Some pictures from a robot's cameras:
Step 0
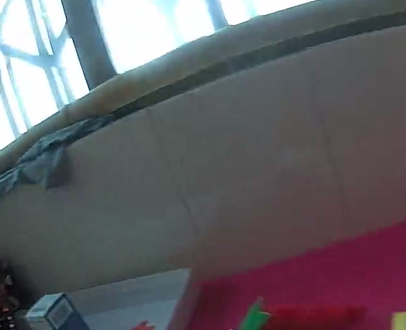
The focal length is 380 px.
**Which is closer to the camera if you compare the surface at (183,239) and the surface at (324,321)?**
the surface at (324,321)

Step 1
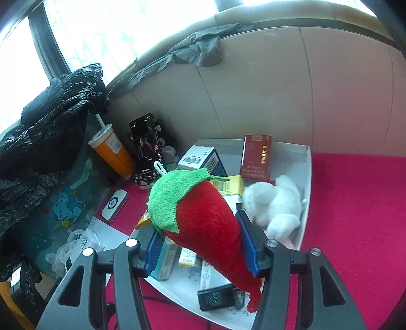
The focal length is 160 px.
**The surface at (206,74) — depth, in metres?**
0.248 meters

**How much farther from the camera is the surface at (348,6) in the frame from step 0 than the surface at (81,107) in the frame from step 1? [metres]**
0.179 meters

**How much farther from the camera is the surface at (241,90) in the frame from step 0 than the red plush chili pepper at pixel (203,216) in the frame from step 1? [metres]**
0.373 meters

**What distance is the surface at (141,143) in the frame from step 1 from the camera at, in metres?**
0.364 meters

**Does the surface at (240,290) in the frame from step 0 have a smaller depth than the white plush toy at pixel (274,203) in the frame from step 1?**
no

